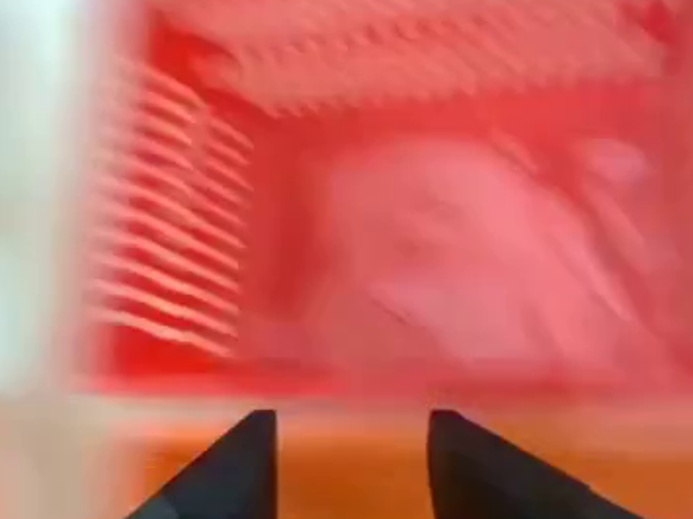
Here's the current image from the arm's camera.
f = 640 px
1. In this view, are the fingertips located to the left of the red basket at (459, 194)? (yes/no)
yes
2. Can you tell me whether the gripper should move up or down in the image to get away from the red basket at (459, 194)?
down
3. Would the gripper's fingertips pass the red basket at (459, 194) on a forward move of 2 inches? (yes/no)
no
